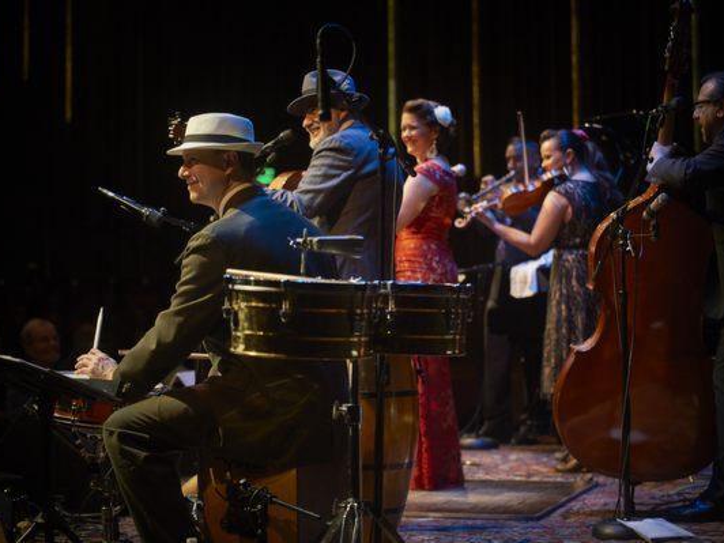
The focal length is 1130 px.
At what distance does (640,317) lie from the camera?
431cm

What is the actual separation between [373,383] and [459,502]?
1191 mm

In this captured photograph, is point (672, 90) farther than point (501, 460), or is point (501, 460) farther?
point (501, 460)

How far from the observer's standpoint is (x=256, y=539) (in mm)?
3305

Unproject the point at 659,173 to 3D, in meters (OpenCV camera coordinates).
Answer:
(1.11, -0.37, 4.21)

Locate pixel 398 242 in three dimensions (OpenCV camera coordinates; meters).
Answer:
(0.17, -0.13, 5.26)

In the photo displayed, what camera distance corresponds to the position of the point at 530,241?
18.9 ft

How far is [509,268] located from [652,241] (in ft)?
9.25

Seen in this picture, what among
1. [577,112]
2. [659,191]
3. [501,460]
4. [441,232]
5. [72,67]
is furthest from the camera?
[72,67]

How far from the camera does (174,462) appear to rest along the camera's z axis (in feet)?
10.9

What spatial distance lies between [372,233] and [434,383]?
1146 millimetres

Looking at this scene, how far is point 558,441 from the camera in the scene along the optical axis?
275 inches

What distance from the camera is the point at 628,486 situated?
397 cm

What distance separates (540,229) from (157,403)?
9.66 ft

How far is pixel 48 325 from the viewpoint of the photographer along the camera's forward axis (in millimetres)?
5666

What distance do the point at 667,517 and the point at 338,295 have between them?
2.03 meters

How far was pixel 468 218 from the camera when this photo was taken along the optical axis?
6356 mm

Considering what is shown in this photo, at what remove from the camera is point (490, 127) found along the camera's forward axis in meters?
10.2

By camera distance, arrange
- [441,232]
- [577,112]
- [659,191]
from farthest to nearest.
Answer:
[577,112] > [441,232] > [659,191]

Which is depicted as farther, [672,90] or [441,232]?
[441,232]

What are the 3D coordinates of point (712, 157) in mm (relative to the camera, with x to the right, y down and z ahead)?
(1301, -424, 4172)

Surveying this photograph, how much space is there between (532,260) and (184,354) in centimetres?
395
